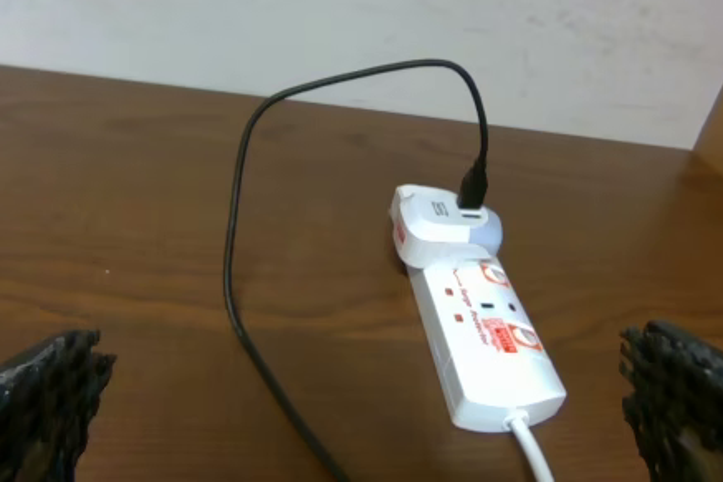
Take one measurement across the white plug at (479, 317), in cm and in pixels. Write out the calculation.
Physical span: about 16.4 cm
Endpoints: (436, 188), (520, 438)
Span in the image = sqrt((520 - 436)^2 + (438 - 188)^2) = 264 px
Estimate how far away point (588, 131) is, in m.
0.666
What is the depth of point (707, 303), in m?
0.399
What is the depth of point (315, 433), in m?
0.261
